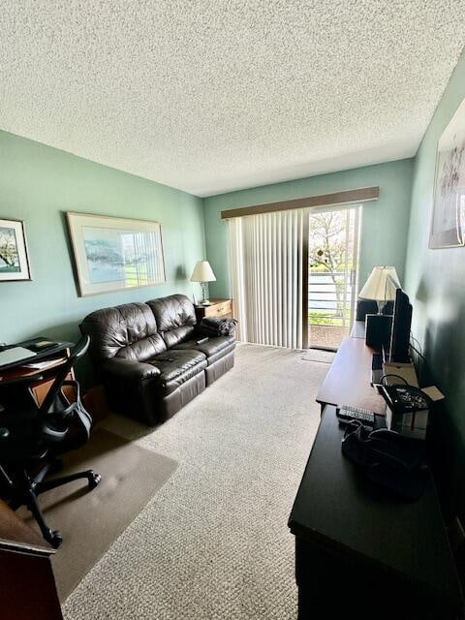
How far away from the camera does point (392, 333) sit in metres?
1.53

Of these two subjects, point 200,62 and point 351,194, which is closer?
point 200,62

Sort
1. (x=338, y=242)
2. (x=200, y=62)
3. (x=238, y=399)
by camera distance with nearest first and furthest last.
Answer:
1. (x=200, y=62)
2. (x=238, y=399)
3. (x=338, y=242)

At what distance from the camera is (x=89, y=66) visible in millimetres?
1308

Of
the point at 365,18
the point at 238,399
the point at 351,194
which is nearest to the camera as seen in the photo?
the point at 365,18

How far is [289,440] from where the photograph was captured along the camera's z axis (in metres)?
1.96

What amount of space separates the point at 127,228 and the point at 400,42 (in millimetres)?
2752

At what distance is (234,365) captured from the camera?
3381mm

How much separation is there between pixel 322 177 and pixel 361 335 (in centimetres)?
223

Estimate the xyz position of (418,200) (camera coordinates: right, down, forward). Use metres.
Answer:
(1.80, -1.06, 2.35)

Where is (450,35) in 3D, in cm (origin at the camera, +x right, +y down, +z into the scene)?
(109, -137, 121)

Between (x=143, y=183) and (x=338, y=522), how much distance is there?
12.0 ft

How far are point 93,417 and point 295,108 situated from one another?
3077mm

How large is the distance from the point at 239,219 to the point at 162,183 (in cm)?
125

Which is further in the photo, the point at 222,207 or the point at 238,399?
the point at 222,207

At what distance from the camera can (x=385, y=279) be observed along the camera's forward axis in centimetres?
206

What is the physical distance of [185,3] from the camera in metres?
1.02

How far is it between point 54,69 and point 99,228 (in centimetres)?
147

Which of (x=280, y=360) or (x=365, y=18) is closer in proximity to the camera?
(x=365, y=18)

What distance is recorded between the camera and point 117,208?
9.50 feet

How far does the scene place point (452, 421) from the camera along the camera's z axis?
1149mm

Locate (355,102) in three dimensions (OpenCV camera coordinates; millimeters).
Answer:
(878, -1489, 1745)

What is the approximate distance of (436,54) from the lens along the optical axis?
1.33 m
